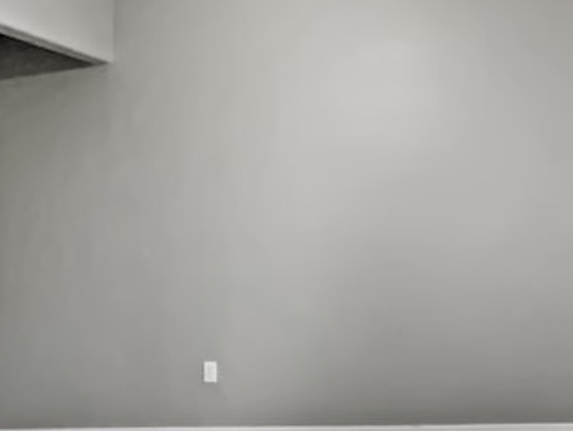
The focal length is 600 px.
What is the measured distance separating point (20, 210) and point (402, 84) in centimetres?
216

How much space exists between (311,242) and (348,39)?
1109mm

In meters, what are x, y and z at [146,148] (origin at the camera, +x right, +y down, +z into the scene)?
(-0.73, -0.37, 3.37)

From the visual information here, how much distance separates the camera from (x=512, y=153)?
120 inches

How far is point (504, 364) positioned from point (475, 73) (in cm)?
157

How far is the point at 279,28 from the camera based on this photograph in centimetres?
320

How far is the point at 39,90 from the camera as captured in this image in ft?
11.3

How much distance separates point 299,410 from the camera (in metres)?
3.30

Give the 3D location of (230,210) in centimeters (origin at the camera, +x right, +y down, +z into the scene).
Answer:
(-28, -4, 331)

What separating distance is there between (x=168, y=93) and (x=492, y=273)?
1.99 m

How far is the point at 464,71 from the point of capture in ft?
10.0

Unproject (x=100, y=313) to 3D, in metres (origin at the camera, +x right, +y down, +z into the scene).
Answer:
(-0.96, 0.52, 3.46)

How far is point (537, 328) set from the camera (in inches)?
121

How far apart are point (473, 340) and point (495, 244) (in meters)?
0.53

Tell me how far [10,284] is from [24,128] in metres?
0.84

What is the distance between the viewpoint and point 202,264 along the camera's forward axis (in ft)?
11.0

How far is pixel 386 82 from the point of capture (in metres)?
3.12

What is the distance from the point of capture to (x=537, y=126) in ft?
9.87
